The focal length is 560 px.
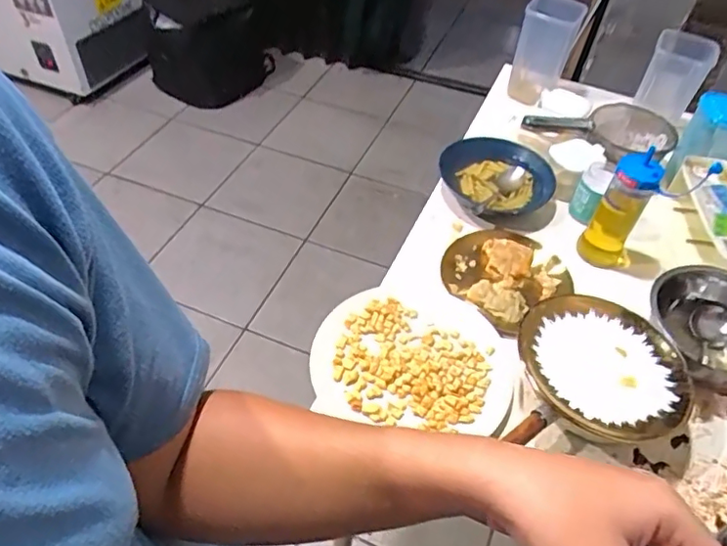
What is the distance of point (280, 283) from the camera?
191.9 centimetres

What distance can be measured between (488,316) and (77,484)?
25.19 inches

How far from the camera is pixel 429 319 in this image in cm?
77.7

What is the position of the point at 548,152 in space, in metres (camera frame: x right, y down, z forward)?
(0.327, -0.213, 0.990)

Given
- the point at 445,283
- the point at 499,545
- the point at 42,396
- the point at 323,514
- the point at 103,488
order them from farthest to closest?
1. the point at 499,545
2. the point at 445,283
3. the point at 323,514
4. the point at 103,488
5. the point at 42,396

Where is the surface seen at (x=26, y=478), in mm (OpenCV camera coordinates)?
(-118, 72, 196)

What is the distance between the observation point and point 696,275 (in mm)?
822

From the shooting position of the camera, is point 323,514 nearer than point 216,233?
Yes

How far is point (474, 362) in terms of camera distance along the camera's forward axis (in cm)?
73.3

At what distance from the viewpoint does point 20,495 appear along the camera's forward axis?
19.3cm

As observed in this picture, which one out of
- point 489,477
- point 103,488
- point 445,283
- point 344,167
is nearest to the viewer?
point 103,488

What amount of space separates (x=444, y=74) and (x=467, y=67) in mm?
125

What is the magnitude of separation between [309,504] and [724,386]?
63.9cm

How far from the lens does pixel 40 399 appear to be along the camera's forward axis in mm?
207

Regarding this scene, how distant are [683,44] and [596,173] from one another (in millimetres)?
323

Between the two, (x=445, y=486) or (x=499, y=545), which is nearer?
(x=445, y=486)

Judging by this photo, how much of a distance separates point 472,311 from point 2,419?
667mm

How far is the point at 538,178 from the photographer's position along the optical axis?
98.6 centimetres

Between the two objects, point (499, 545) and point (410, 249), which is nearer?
point (410, 249)

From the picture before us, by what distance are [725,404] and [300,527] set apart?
65.9 cm

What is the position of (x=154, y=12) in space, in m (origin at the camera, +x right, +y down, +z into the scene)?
(-0.786, -0.981, 2.111)

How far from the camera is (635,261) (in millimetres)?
885

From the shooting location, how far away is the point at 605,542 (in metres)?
0.262
